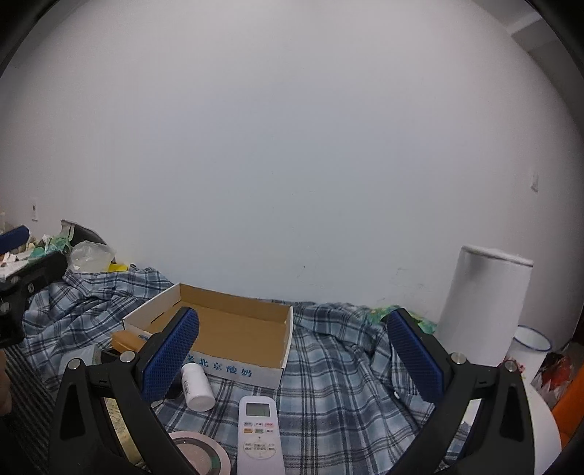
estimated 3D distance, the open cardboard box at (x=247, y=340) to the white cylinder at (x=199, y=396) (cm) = 16.6
